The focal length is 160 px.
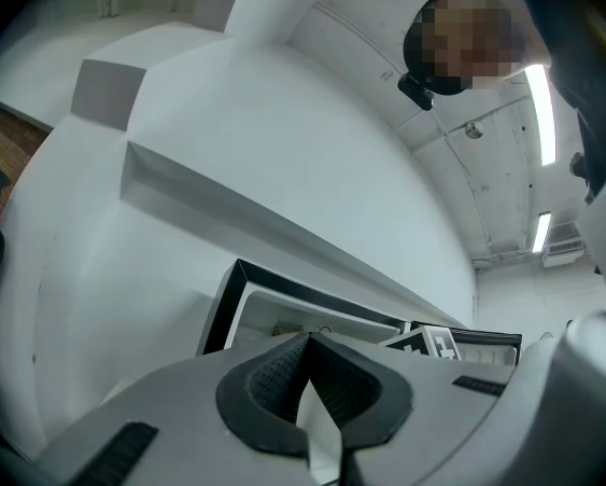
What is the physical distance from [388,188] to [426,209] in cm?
70.5

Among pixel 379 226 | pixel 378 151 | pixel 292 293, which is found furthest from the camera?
pixel 378 151

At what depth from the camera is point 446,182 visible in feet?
5.327

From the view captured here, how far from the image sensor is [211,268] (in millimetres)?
533

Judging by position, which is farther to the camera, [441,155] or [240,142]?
[441,155]

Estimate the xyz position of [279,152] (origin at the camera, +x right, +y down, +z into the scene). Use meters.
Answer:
(-0.094, -0.359, 0.599)

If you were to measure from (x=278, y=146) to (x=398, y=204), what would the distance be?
866mm

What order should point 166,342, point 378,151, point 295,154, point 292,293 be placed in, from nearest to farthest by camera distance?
1. point 292,293
2. point 166,342
3. point 295,154
4. point 378,151

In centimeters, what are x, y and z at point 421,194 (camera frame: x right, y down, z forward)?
(113.5, -48.2, 133.0)

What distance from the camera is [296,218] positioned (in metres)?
0.571

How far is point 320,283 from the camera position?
2.442ft

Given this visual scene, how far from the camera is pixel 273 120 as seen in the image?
62.9cm

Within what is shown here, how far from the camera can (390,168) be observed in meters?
1.078

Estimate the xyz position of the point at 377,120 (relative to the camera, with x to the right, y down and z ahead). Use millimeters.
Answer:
(688, -1172, 1258)

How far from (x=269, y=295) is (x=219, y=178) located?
1.424ft

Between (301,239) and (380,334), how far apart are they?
446mm

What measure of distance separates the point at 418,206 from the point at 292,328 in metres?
1.404

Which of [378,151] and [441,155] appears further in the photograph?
[441,155]

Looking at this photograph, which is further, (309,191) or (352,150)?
(352,150)

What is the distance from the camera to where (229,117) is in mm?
524

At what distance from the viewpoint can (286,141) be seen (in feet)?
2.079

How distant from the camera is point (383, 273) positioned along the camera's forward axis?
0.758 m

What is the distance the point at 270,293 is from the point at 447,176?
8.034ft
